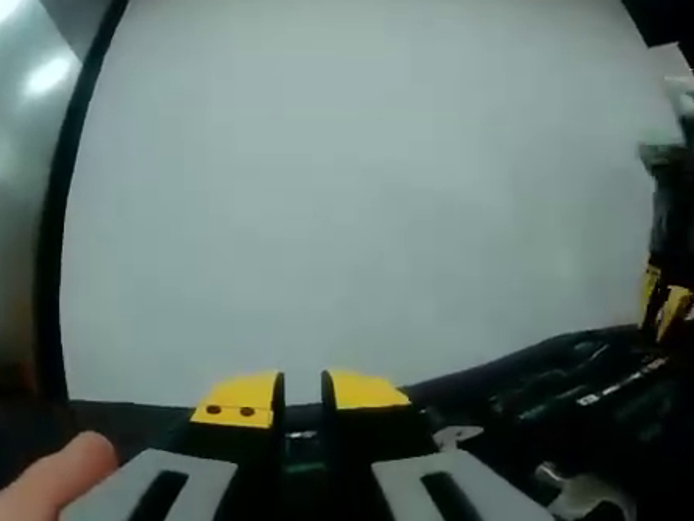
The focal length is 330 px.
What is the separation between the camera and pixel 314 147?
72.2cm

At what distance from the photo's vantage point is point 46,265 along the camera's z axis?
0.558 metres

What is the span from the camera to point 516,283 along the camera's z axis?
71.0cm

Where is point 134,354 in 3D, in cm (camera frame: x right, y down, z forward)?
(-44.7, 21.7, 58.3)

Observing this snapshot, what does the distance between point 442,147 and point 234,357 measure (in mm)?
675

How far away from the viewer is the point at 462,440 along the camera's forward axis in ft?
0.752

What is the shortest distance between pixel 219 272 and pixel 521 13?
1516 mm

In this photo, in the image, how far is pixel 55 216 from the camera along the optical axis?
593 mm

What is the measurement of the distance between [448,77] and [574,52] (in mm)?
801

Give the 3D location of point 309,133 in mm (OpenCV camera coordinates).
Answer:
(-85, -297, 729)

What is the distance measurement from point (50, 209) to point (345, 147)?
2.569 ft

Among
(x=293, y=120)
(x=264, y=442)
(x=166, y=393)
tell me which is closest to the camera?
(x=264, y=442)

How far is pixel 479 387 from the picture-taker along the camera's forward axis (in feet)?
1.296

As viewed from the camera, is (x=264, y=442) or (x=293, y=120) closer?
(x=264, y=442)

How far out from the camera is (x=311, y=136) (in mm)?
727

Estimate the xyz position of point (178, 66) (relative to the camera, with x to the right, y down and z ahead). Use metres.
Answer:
(-0.480, -0.553, 0.738)

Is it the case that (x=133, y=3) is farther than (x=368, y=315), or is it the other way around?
(x=133, y=3)

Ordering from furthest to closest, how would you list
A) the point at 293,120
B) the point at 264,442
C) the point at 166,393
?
the point at 293,120 → the point at 166,393 → the point at 264,442

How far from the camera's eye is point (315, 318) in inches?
25.51

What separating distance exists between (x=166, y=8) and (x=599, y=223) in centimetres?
162.1

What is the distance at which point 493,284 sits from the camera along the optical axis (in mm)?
702

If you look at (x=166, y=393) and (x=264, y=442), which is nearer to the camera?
(x=264, y=442)

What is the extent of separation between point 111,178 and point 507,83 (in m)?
1.178
